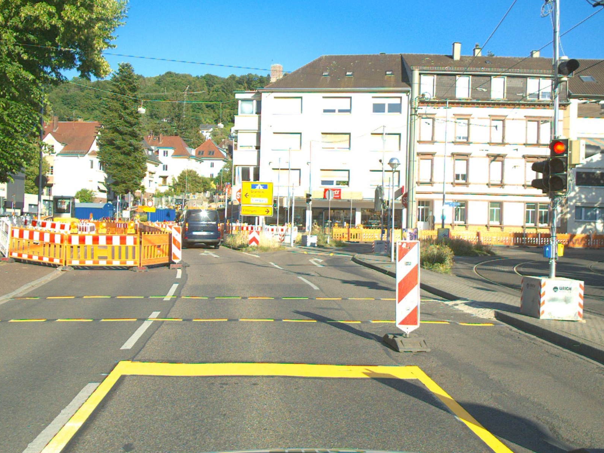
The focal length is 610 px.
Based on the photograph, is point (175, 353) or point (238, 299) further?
point (238, 299)

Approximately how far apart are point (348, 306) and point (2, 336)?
5.68 meters

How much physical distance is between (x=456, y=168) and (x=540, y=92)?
11854 mm

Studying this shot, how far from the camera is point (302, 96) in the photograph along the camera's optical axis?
52.6m

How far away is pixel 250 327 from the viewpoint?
8.71 m

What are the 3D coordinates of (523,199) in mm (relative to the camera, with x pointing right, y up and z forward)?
(18555, 2168, 51596)

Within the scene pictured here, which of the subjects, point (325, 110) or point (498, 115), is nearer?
point (498, 115)

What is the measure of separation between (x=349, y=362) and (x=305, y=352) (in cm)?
67

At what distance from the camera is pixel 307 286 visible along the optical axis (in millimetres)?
14141

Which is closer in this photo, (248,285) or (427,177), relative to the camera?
(248,285)

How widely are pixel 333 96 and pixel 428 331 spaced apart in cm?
4521

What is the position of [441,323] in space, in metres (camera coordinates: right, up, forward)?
(2.11, -1.40, 9.32)

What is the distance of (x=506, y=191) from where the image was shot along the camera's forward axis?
51332mm

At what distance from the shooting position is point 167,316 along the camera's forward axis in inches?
378

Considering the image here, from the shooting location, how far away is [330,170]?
172ft

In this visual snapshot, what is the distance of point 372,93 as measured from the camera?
170 feet

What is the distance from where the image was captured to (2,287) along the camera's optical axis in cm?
1322

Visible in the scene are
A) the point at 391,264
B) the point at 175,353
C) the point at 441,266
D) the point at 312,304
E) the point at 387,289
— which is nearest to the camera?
the point at 175,353

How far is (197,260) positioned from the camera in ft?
75.6

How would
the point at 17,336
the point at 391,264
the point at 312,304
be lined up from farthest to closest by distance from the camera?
the point at 391,264
the point at 312,304
the point at 17,336

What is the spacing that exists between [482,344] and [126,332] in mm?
4669

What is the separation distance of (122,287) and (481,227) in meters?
42.5

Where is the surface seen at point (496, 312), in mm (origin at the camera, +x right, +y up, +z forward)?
(3312, -1395, 10511)
